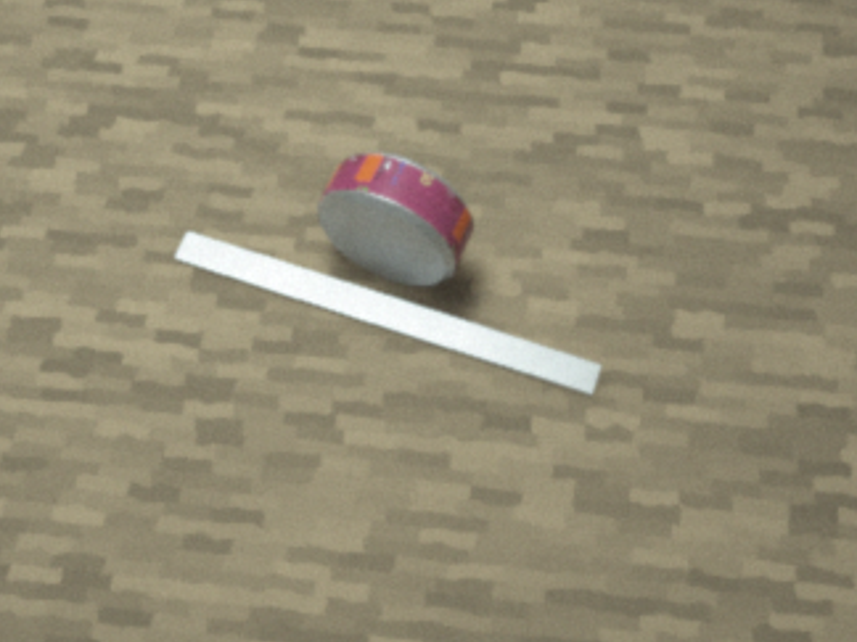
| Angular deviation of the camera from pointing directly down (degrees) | 26° |
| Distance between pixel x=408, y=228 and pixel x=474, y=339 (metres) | 0.084 metres |
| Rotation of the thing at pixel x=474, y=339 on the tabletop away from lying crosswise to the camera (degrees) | 19° |
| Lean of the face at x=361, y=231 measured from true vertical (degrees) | 0° |
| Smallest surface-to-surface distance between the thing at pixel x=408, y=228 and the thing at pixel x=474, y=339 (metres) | 0.011 metres |
